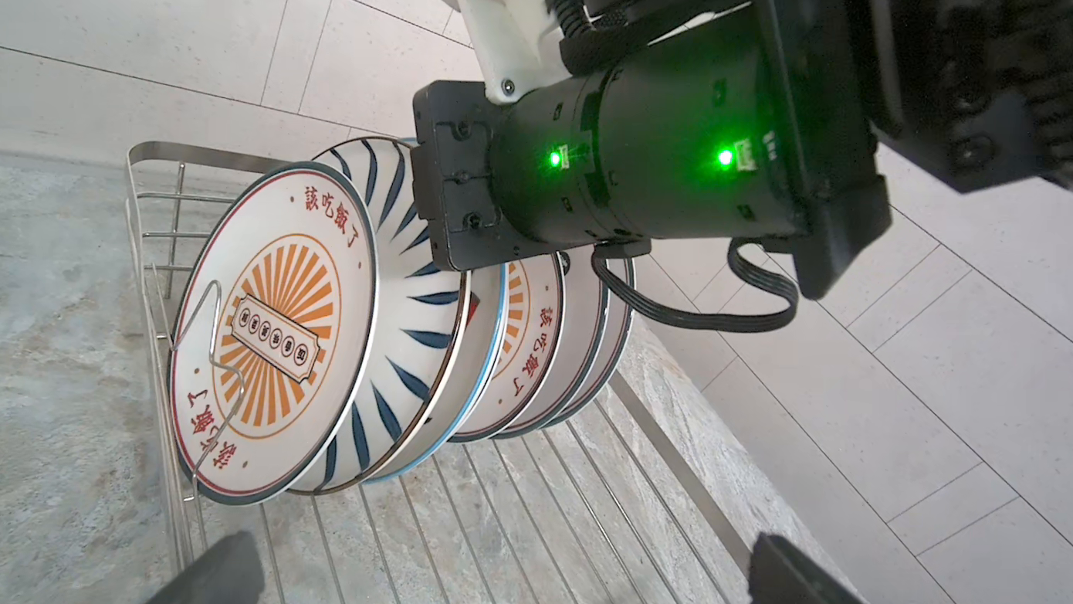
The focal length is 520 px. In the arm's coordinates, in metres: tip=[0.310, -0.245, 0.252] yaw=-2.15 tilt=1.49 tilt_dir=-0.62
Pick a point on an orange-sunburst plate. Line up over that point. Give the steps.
Orange-sunburst plate: at (275, 334)
Spot straight below the gripper: below the picture
Offset right in the picture ≈ -0.069 m
Offset up in the picture ≈ 0.186 m
Picture right, in the arm's axes = (cos(yaw), sin(yaw)) = (cos(-2.15), sin(-2.15)) = (-0.547, -0.837)
Picture up, in the arm's axes = (-sin(yaw), cos(yaw)) = (0.837, -0.547)
Move = offset right × picture right + offset up × picture up = -0.069 × (-0.547, -0.837) + 0.186 × (0.837, -0.547) = (0.193, -0.044) m
Goal = tip + move = (0.310, -0.245) + (0.193, -0.044) = (0.503, -0.289) m
Length of the move = √(0.193² + (-0.044)²) = 0.198 m
Already lined up (within 0.02 m)? 0.198 ≥ 0.02, so no
